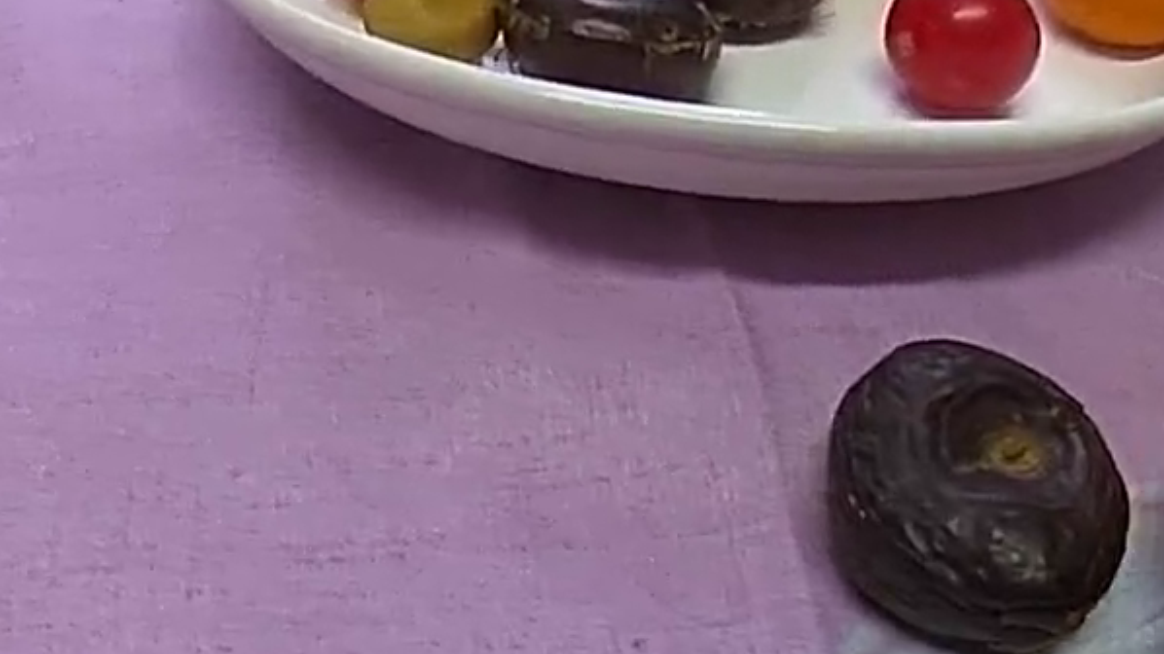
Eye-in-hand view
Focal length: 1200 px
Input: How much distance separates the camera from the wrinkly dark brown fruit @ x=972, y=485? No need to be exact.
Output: 16 centimeters
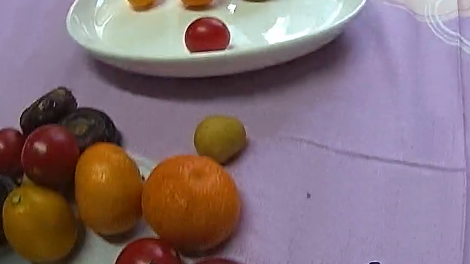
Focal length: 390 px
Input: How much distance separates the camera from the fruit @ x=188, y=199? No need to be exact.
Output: 16 centimeters
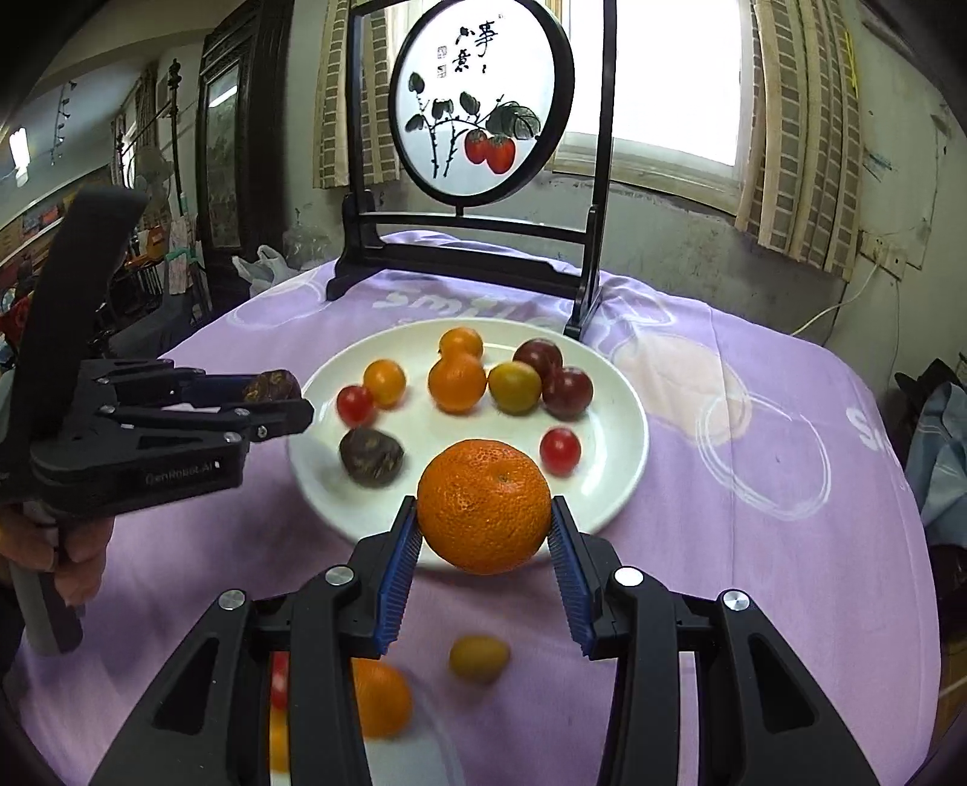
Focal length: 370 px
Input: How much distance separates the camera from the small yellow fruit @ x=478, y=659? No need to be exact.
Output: 14 centimeters
